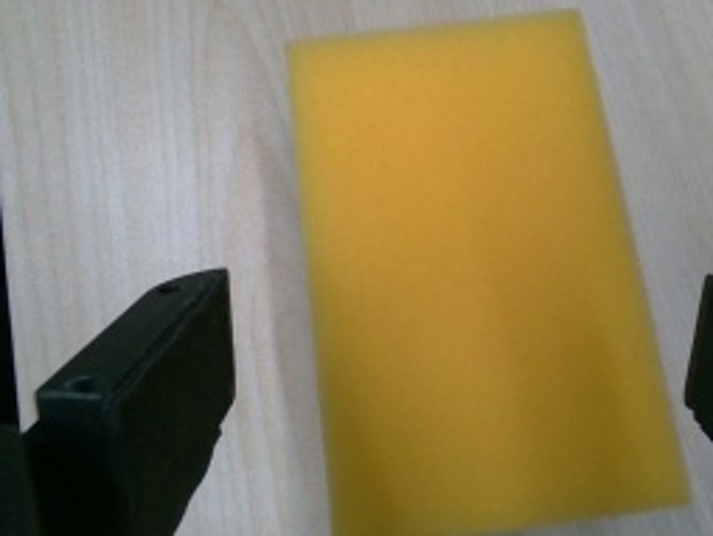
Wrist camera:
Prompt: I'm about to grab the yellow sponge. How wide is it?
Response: 6.8 cm.

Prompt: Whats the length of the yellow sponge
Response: 10.8 cm.

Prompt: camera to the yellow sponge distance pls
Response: 12.0 cm.

